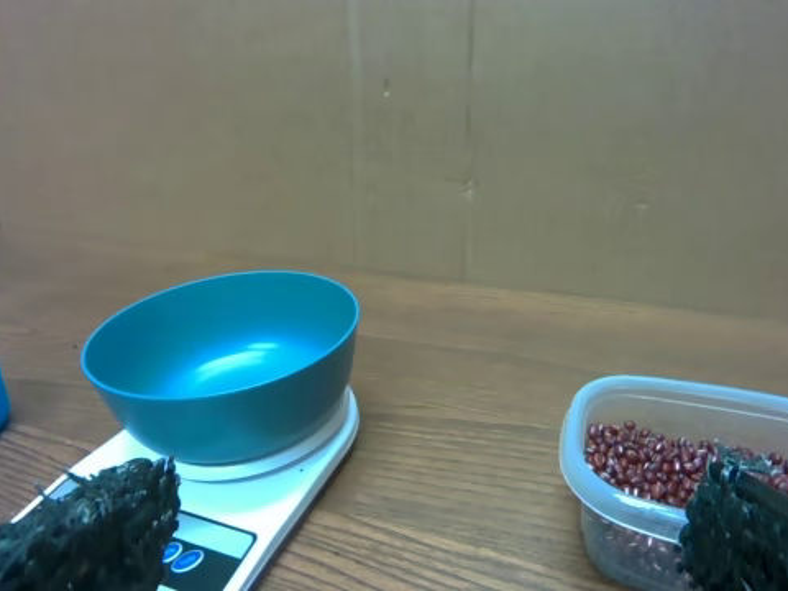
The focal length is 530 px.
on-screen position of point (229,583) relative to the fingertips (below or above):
Below
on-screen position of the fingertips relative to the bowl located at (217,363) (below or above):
Below
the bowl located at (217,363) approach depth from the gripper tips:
27.3 centimeters
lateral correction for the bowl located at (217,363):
Left
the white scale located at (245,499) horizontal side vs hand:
Left
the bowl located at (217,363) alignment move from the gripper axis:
17.2 centimeters to the left and 14.6 centimeters down
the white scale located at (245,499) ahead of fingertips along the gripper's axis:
16.1 centimeters
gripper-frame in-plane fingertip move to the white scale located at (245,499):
11.6 centimeters to the left and 17.0 centimeters down
